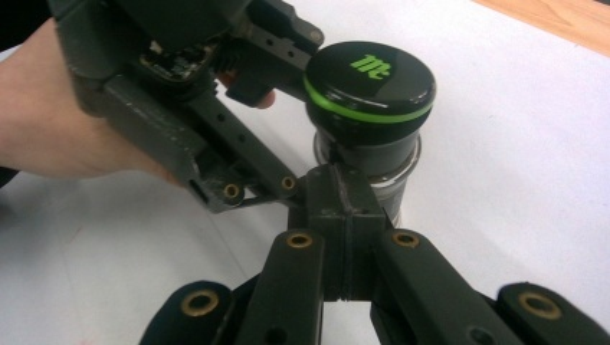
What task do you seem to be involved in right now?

Handling or opening a lidded container

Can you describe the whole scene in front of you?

A cylindrical container with a glossy black top, a bright green ring and a green logo stands on a white surface. Dark gripper fingers with brass-coloured pivots reach toward it from the bottom, and another dark gripper mechanism comes in from the upper left. A person's hand is behind that mechanism, and a strip of wood-toned surface shows at the top right.

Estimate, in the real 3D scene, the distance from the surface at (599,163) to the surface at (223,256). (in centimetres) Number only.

23.2

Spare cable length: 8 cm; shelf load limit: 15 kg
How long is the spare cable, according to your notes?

The spare cable is 8 cm long.

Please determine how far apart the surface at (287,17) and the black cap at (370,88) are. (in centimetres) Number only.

6.6

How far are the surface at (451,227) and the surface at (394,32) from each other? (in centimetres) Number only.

18.3

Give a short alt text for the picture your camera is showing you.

Robot grippers around a black-topped container

